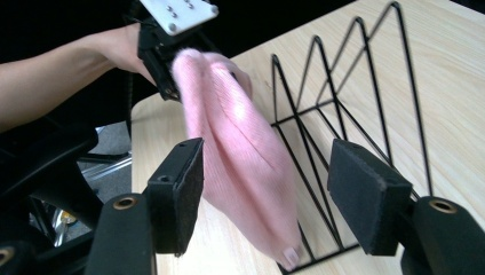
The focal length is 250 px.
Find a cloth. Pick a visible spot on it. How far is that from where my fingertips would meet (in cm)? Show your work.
Where the fingertips would meet: pixel (261, 156), depth ≈ 11.2 cm
Cloth: pixel (248, 167), depth ≈ 16.3 cm
Ahead = object depth − fingertip depth = 16.3 − 11.2 = 5.1 cm
Right of the fingertips ≈ -0.4 cm
Down from the fingertips ≈ 1.1 cm
Straight-line distance = √(ahead² + right² + down²) = √(5.1² + (-0.4)² + 1.1²) = 5.2 cm
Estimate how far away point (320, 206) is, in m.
0.274
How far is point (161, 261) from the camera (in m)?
0.295
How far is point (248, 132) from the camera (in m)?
0.163
